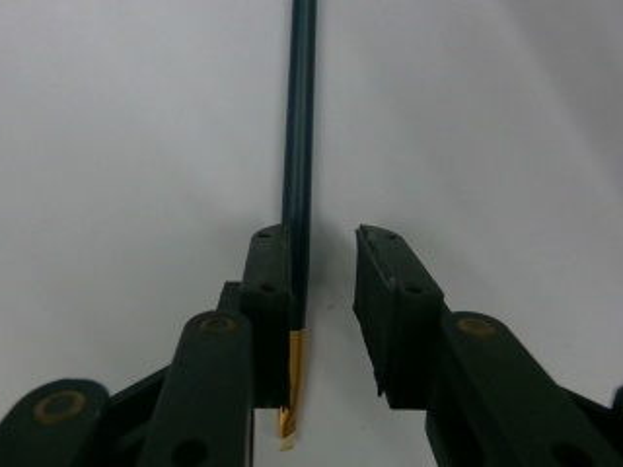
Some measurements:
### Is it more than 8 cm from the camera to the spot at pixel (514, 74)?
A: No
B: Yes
B

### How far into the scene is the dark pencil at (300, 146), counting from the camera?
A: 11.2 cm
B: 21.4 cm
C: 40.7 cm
A

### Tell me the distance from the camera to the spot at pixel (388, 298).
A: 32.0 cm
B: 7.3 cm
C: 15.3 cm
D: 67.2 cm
B

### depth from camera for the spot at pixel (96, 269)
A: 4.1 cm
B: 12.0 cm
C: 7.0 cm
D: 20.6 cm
B

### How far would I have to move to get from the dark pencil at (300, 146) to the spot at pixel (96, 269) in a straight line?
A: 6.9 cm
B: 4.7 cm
A

